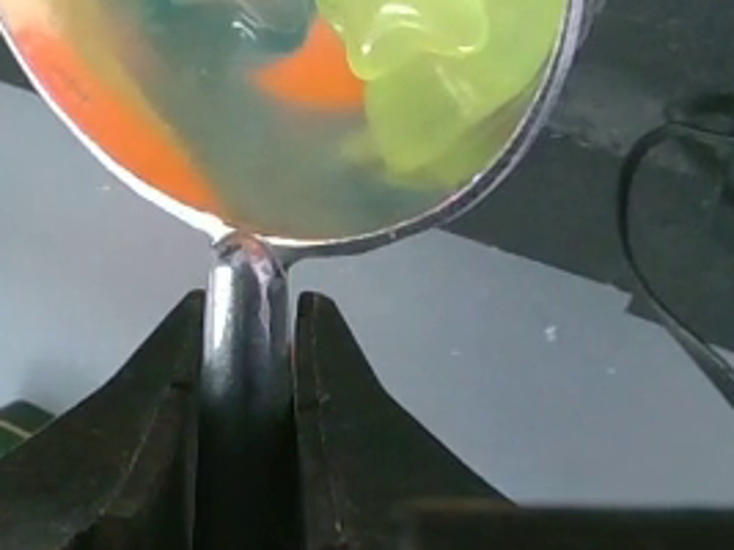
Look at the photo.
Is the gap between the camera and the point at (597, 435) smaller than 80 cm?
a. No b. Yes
b.
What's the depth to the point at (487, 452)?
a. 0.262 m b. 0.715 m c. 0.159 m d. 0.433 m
d.
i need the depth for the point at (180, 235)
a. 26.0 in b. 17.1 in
b.
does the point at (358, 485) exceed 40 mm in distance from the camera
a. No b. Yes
b.
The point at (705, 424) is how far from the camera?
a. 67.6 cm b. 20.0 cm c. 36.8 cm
c.
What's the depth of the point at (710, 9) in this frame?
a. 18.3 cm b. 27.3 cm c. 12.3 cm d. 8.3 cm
b.
